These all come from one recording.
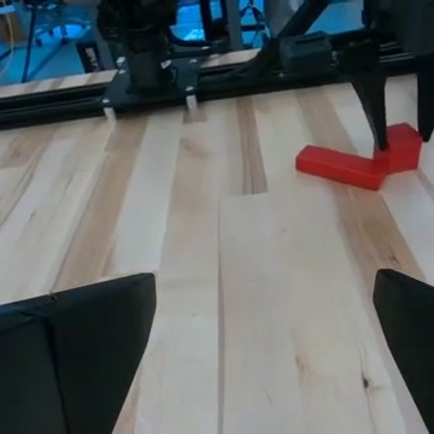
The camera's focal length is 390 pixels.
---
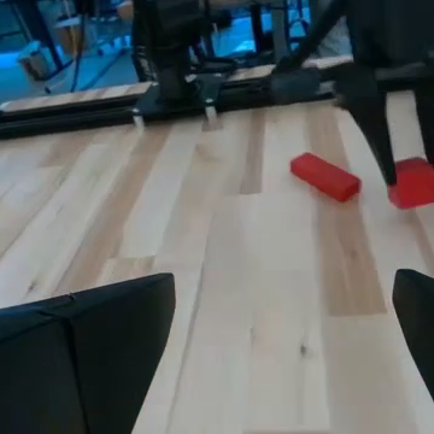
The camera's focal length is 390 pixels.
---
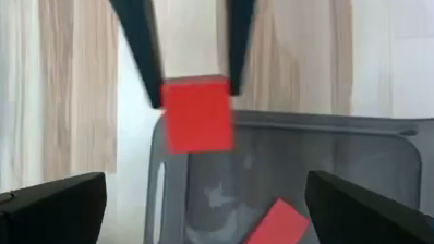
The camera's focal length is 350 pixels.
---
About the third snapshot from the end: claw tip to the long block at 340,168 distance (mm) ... 247
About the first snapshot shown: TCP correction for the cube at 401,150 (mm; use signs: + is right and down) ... 134, 0
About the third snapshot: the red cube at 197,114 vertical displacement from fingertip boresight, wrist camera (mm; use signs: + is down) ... -8
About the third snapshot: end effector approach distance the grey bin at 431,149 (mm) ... 143
